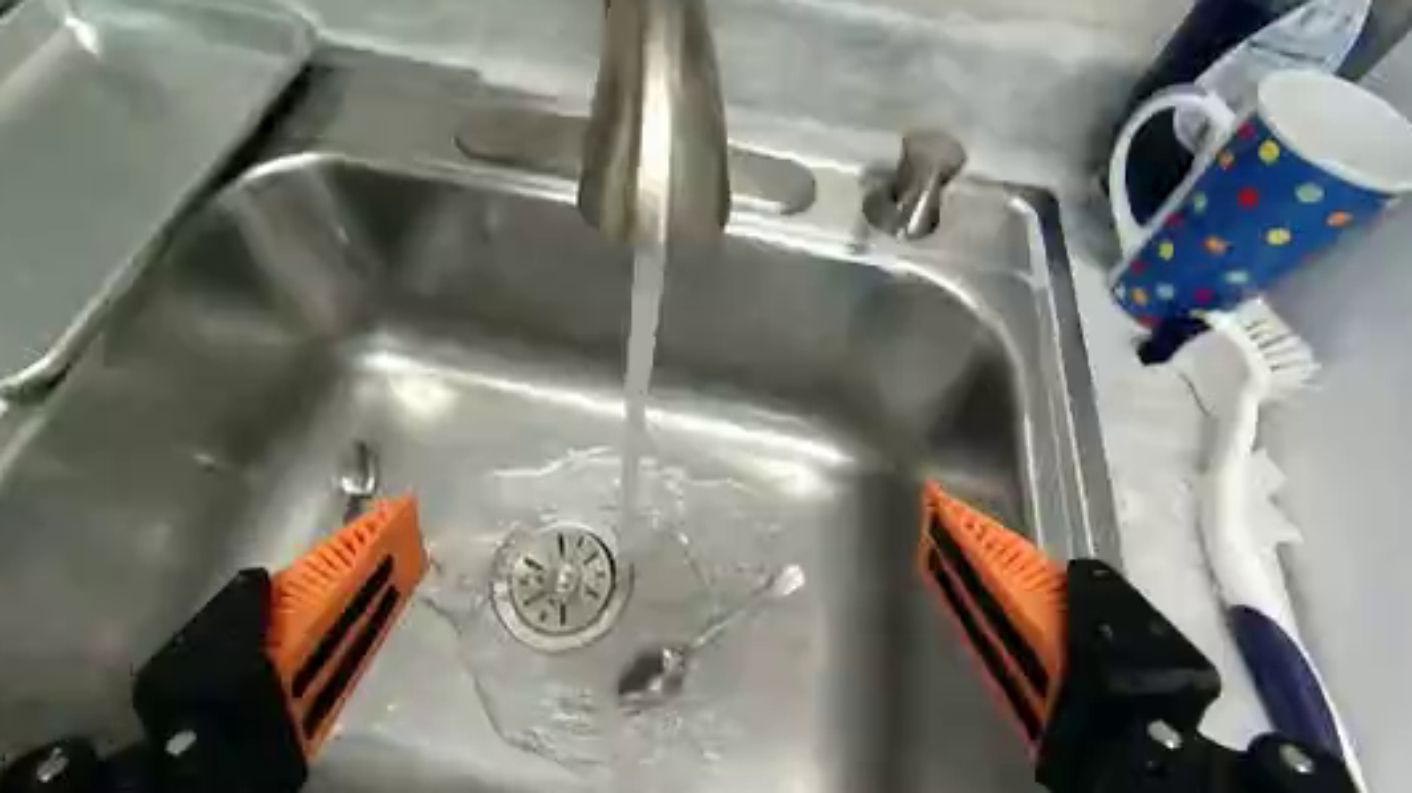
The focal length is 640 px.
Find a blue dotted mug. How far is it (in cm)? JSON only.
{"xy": [1293, 171], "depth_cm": 31.9}
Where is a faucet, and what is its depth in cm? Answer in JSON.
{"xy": [656, 163], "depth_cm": 20.1}
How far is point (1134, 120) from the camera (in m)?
0.37
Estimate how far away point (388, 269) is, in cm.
52.4
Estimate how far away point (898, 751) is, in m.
0.42
